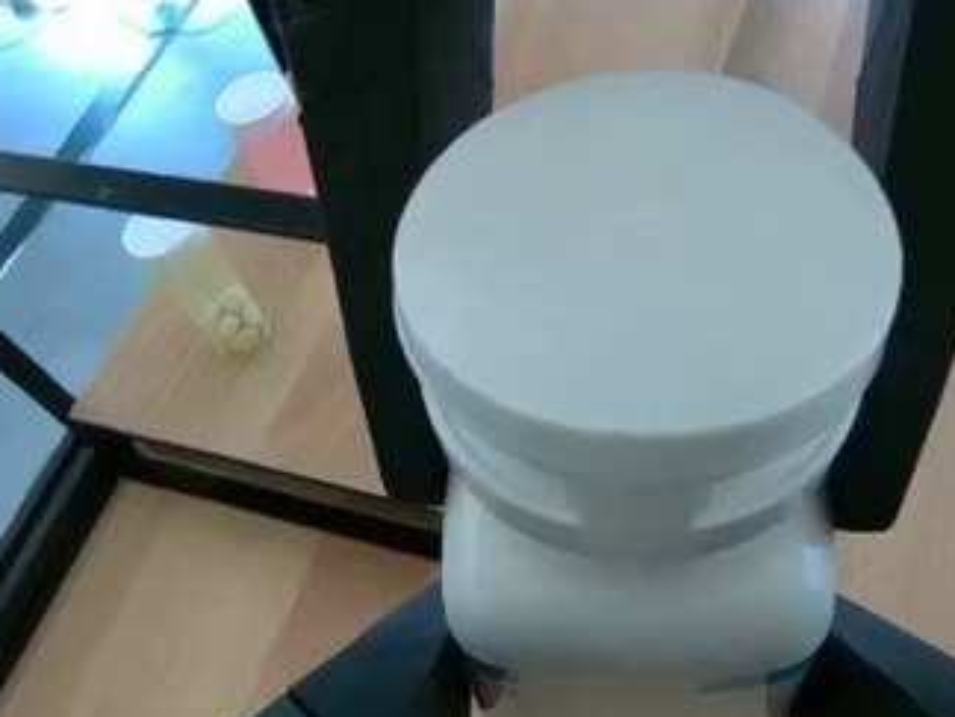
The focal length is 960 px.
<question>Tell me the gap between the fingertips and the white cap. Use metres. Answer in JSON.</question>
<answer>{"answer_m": 0.054}</answer>
